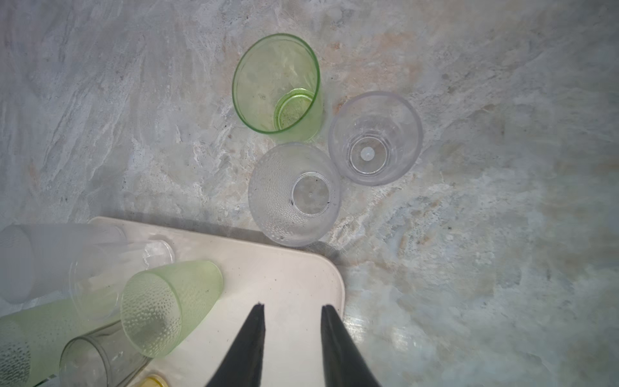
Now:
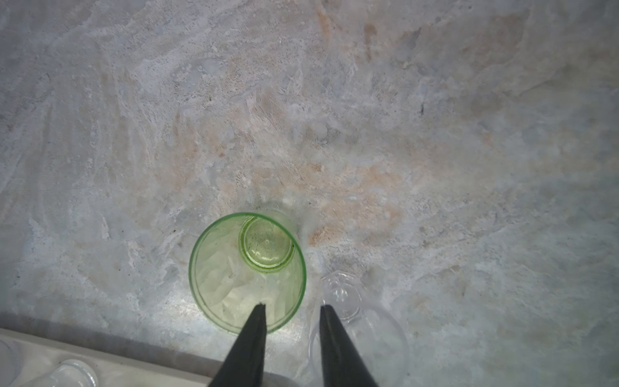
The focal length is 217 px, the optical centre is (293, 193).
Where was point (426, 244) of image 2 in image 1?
[451, 90]
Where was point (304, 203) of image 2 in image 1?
[327, 79]
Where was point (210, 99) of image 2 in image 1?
[247, 17]
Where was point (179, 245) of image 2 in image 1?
[229, 137]
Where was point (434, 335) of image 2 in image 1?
[474, 182]
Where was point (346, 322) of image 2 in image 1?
[376, 181]
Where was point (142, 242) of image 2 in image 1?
[204, 139]
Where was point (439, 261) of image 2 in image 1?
[469, 104]
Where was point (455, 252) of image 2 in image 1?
[486, 91]
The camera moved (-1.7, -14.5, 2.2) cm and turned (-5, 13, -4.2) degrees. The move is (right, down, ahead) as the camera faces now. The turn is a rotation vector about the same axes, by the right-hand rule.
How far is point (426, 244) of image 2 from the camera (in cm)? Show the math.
In image 1: (451, 90)
Lens distortion: small, but non-square pixels can throw off triangulation
Depth by eye ≈ 20.3 cm
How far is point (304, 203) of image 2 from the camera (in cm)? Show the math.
In image 1: (327, 79)
Lens distortion: small, but non-square pixels can throw off triangulation
Depth by eye ≈ 20.9 cm
